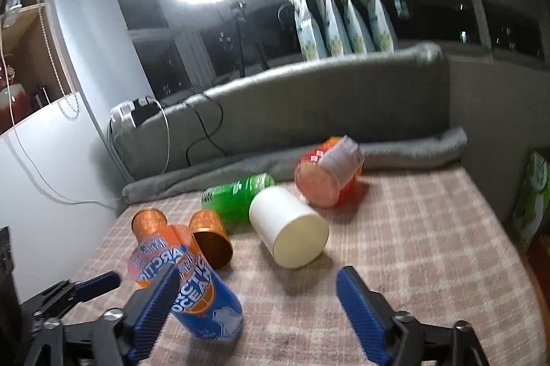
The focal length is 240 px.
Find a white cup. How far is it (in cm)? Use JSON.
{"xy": [294, 233], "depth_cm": 25.0}
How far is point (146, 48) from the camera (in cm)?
79.3
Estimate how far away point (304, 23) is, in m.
0.427
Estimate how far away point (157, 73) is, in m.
0.894
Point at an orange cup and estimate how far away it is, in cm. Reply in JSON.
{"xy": [207, 226], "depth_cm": 30.4}
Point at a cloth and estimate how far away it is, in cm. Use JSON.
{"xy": [424, 238], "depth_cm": 23.7}
